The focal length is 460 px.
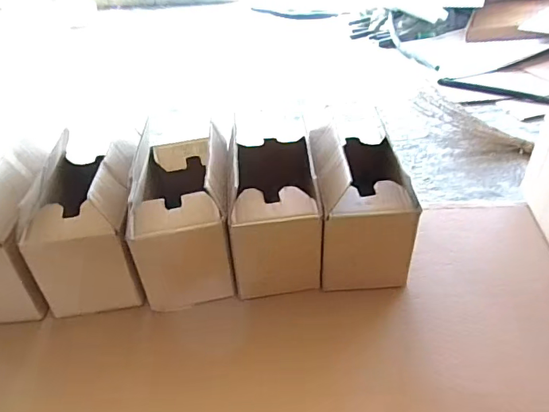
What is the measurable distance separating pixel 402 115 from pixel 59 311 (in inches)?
91.01

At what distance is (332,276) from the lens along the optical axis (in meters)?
0.717

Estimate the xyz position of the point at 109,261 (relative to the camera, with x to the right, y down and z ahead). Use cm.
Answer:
(-23.3, 7.8, 64.3)

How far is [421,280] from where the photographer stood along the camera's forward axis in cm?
73.5

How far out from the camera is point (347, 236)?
2.302ft

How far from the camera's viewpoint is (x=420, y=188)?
2.168 meters

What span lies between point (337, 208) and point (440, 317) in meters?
0.248

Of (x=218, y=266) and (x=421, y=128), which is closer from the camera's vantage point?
(x=218, y=266)

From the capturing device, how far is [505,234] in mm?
791

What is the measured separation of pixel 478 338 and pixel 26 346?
0.656m

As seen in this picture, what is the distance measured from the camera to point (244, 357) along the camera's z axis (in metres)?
0.710

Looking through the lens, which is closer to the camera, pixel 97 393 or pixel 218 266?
pixel 97 393

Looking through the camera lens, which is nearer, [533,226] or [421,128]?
[533,226]

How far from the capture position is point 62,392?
59.9cm

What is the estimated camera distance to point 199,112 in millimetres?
2741

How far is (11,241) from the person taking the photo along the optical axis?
597 millimetres

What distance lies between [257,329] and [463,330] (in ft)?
1.028

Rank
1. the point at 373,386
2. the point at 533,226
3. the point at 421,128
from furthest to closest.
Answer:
the point at 421,128
the point at 533,226
the point at 373,386

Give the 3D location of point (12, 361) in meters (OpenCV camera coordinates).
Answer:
(-0.360, 0.214, 0.627)

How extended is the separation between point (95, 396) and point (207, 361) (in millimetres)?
164

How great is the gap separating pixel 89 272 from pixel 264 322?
10.76 inches

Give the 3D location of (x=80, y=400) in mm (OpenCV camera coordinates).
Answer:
(-259, 259, 609)

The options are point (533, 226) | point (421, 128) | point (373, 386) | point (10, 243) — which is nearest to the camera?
point (10, 243)
